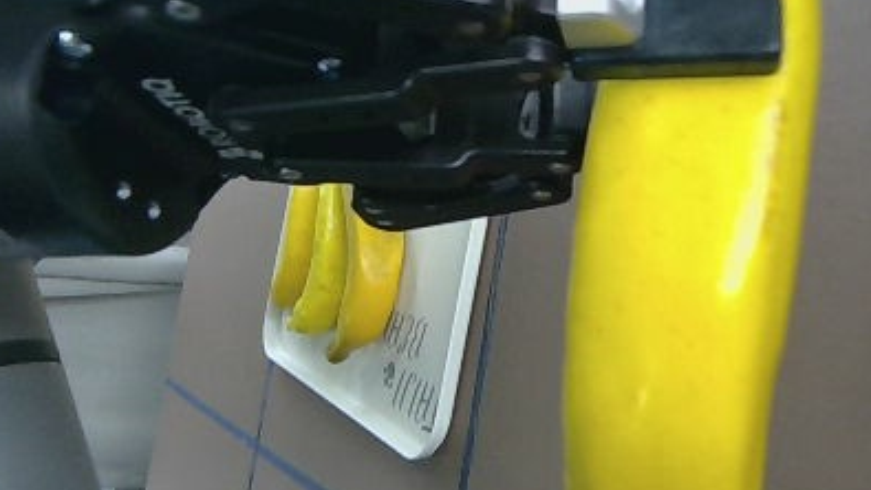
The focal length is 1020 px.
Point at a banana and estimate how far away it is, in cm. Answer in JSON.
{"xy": [695, 177], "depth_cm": 19.1}
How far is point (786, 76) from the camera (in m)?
0.189
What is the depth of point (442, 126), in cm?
22.6
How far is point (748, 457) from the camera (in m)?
0.189
